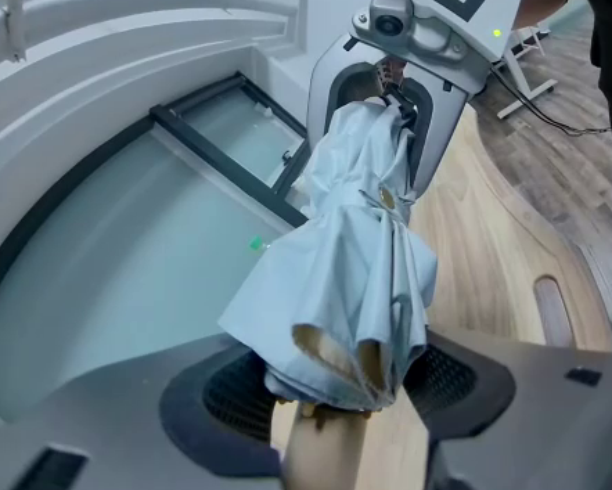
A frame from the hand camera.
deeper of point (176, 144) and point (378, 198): point (176, 144)
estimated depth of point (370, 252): 9.8 cm
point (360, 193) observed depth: 11.7 cm
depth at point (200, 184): 109.7 cm
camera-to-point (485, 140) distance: 114.5 cm
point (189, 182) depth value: 106.0 cm
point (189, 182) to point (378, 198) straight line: 120.8 cm
